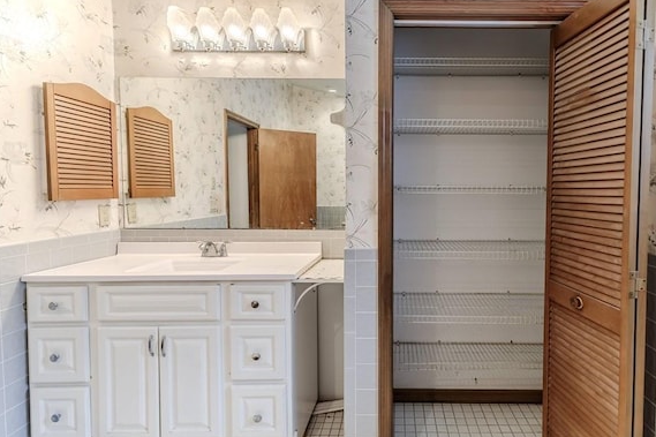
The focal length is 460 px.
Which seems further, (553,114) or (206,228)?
(206,228)

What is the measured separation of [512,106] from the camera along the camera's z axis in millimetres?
2570

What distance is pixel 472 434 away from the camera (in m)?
2.35

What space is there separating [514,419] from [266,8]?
2.65 m

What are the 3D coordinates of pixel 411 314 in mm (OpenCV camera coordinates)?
(490, 564, 2678)

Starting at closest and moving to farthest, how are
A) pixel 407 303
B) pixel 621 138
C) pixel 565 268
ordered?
pixel 621 138, pixel 565 268, pixel 407 303

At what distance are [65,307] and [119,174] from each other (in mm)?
906

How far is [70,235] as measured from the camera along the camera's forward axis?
7.63 ft

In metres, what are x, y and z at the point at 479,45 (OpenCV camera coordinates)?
(0.86, -0.98, 2.58)

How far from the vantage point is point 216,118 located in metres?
2.62

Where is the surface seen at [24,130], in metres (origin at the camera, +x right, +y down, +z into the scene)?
(-1.32, -0.38, 2.05)

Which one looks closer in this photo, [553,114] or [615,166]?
[615,166]

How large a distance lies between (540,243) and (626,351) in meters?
1.34

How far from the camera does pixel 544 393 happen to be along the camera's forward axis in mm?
1925

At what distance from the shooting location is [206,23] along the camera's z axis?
254cm

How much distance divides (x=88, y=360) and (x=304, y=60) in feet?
6.02

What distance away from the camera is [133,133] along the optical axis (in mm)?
2656

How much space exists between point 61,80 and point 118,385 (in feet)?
4.79

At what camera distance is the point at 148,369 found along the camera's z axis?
2027 millimetres

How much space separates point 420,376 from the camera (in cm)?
275

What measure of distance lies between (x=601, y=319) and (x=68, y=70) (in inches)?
100

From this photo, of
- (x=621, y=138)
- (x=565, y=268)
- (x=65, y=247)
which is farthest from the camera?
(x=65, y=247)

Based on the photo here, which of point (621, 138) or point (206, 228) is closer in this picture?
point (621, 138)
